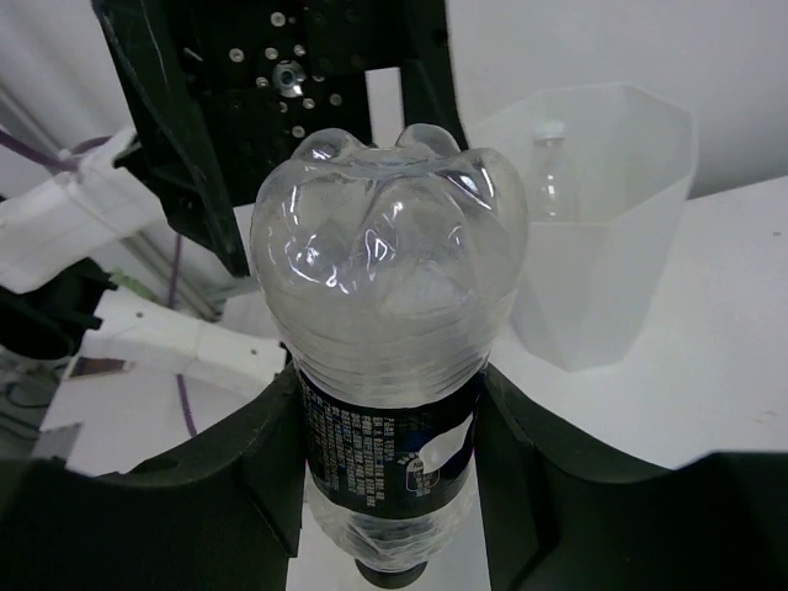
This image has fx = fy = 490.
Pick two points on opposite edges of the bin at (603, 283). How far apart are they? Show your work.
Physical size: about 30.9 cm
Opposite edges: (571, 88), (630, 346)
Apparent size = sqrt((630 - 571)^2 + (346 - 88)^2) = 265 px
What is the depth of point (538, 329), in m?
0.564
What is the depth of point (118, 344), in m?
0.474
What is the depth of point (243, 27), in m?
0.202
